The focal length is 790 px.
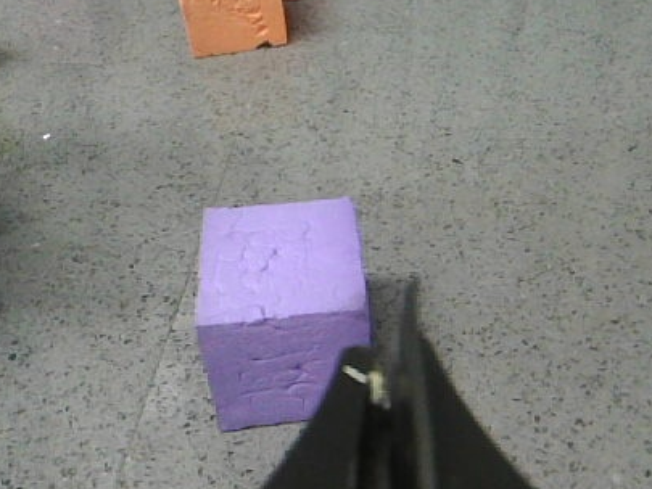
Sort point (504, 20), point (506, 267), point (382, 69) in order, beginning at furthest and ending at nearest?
point (504, 20) > point (382, 69) > point (506, 267)

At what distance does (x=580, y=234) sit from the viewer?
1.211ft

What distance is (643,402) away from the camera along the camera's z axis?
0.986 feet

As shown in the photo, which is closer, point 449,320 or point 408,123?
point 449,320

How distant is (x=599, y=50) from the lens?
0.489m

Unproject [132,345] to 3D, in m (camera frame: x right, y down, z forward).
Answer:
(-0.081, 0.042, 0.343)

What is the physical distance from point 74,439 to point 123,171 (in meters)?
0.166

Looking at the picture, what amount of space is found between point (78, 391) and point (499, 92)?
0.930 feet

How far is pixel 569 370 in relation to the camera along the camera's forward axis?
31.4 cm

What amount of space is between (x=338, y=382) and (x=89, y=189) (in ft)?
1.147

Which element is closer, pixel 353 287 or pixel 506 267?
pixel 353 287

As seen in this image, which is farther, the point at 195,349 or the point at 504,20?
the point at 504,20

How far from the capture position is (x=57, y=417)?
320 millimetres

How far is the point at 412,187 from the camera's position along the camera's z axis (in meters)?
0.403

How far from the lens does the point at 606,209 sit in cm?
38.0

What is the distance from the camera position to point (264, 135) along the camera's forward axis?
1.465 feet

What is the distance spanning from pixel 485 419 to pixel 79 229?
21.9 centimetres

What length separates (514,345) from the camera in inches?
12.82

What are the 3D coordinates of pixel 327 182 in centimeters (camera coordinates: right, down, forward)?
(0.1, -3.2, 41.2)

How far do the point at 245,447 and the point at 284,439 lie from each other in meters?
0.014

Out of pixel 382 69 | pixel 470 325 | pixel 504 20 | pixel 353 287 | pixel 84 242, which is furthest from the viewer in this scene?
pixel 504 20

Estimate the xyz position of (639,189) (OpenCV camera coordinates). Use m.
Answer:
(0.157, -0.028, 0.390)

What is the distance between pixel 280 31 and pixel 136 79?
97mm
